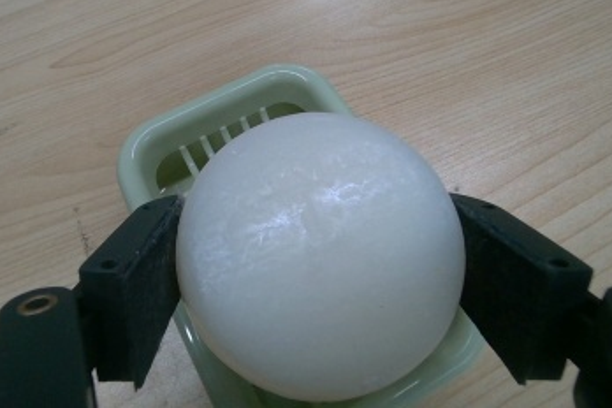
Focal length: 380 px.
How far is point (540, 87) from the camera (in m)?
0.18
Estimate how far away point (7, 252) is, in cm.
15.6
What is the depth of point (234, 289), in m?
0.07
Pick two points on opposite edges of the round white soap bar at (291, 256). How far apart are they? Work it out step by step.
Real span ≈ 5.9 cm
Endpoints: (178, 256), (463, 256)
Apparent span = 463 - 178 = 285 px
